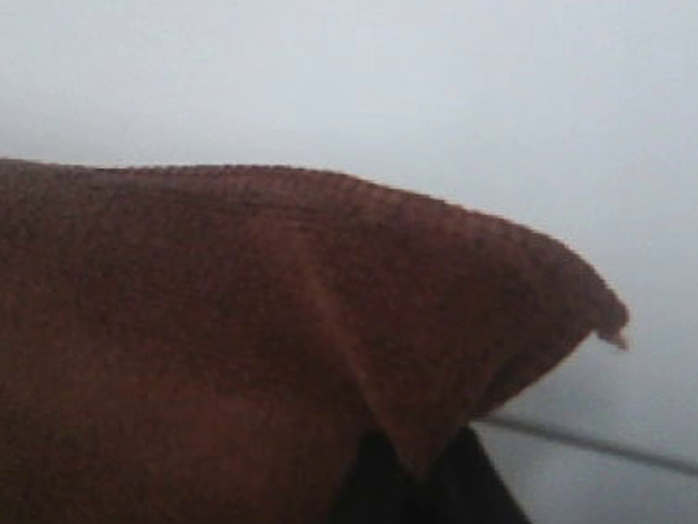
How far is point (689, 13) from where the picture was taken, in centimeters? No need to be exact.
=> 23 cm
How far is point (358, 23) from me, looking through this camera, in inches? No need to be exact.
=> 9 in
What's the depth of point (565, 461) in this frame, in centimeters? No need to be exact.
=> 19 cm
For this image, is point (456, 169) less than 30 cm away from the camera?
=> Yes
